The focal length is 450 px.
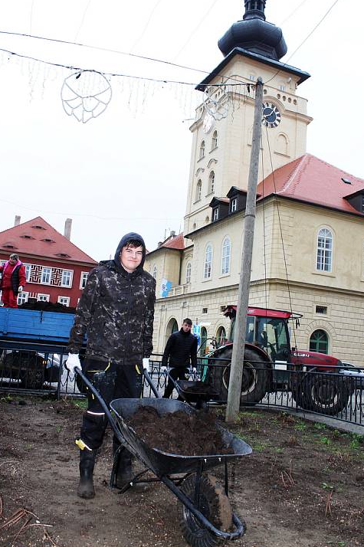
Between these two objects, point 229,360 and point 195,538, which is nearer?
point 195,538

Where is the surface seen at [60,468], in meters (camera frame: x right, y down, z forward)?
(-1.27, 2.04, 4.70)

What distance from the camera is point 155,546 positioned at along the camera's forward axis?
3.05m

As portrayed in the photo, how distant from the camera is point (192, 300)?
34.9m

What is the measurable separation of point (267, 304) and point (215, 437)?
23.1 m

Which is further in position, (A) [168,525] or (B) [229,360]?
(B) [229,360]

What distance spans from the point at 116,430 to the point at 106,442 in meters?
2.59

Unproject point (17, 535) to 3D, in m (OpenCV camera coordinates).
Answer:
(-1.09, 1.74, 2.97)

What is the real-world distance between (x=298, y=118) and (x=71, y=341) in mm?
38714

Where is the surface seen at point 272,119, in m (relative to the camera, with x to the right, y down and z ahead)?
(7.10, -12.08, 35.49)

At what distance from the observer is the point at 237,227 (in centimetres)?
3032

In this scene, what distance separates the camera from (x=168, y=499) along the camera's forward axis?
3921 millimetres

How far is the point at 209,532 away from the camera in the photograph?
2949 millimetres

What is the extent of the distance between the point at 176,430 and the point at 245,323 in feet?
17.9

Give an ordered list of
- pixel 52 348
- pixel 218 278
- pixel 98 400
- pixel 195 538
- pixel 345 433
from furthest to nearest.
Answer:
1. pixel 218 278
2. pixel 52 348
3. pixel 345 433
4. pixel 98 400
5. pixel 195 538

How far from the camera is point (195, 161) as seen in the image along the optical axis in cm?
4290

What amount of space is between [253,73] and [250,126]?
503 cm

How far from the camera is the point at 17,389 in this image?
31.3 feet

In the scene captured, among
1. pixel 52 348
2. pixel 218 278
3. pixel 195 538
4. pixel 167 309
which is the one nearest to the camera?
pixel 195 538

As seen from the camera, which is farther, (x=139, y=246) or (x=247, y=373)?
(x=247, y=373)

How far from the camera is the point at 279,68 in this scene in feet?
129

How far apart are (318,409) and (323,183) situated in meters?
24.0

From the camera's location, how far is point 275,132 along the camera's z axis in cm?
3747
